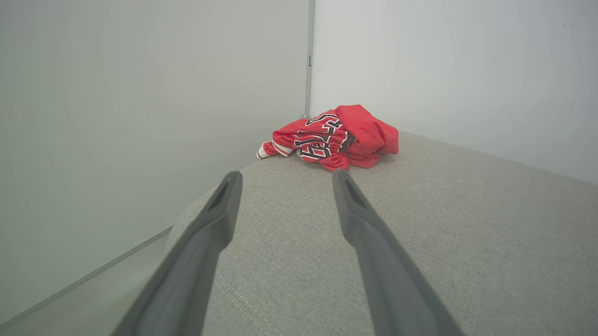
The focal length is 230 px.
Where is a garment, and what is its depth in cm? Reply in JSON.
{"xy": [339, 139], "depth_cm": 35.7}
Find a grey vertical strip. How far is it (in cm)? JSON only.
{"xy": [308, 97], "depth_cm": 93.7}
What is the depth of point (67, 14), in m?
0.334
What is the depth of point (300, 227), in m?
0.280
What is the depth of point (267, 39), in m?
0.674
